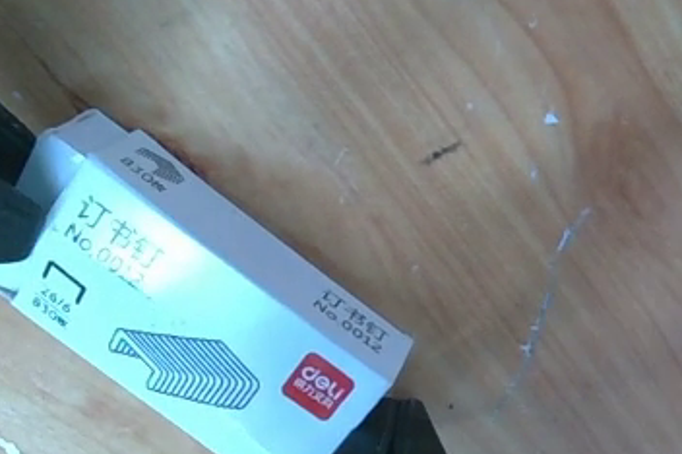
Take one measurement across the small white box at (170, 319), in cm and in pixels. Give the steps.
Actual span ≈ 3.2 cm
Edges: (120, 385), (249, 218)
Apparent span = √((249 − 120)² + (385 − 218)²) = 211 px
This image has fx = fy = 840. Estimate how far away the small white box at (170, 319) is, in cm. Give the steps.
Depth = focal length × actual span / apparent span = 840 × 3.2 / 211 = 12.7 cm
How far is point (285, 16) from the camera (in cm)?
12.0
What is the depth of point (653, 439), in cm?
15.1
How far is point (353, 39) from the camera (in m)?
0.12
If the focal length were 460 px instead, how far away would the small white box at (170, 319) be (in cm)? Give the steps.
Depth = focal length × actual span / apparent span = 460 × 3.2 / 211 = 7.0 cm
